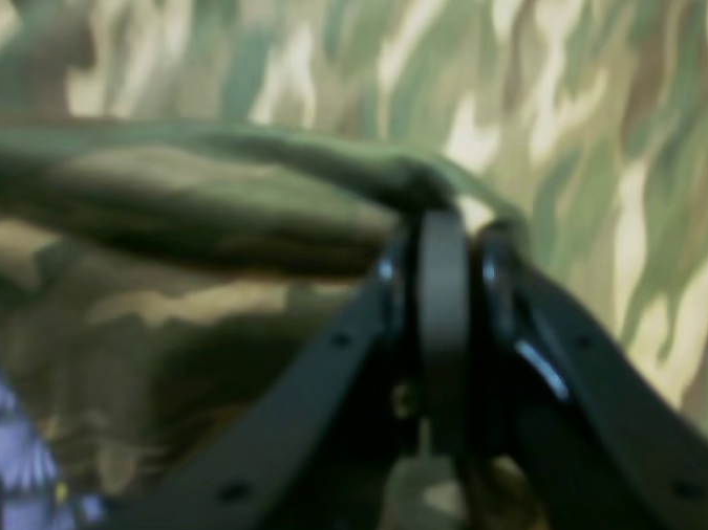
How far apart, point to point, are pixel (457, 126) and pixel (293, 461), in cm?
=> 16.0 cm or so.
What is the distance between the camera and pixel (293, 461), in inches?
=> The camera is 2.5 in from pixel (293, 461).
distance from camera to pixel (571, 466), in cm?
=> It's about 6.9 cm away.
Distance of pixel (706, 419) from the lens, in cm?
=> Maybe 15.5 cm.
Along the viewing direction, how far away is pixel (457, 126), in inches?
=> Approximately 7.9 in.
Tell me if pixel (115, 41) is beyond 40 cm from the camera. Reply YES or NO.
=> NO.
